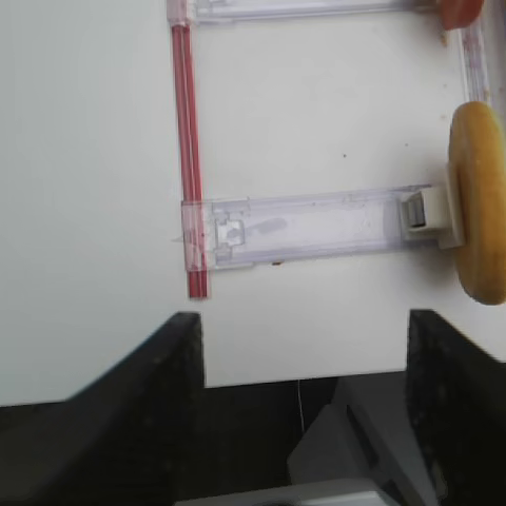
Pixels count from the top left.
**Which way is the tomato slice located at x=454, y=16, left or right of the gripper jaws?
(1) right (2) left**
1

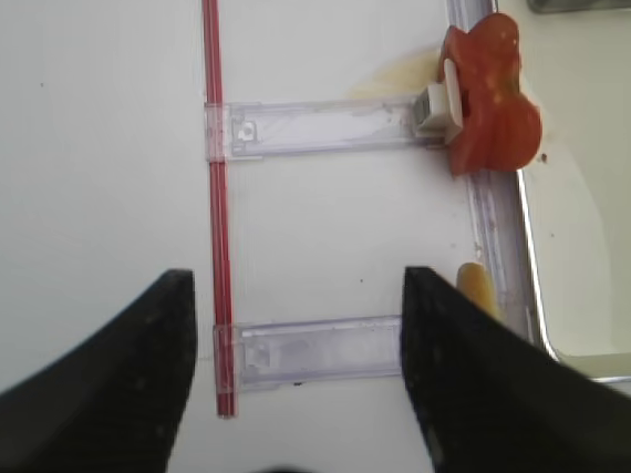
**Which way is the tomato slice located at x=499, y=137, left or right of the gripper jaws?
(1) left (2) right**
2

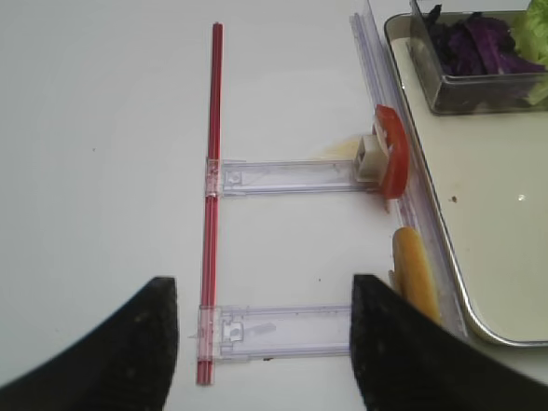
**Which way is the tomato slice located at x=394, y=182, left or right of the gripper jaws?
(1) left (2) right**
2

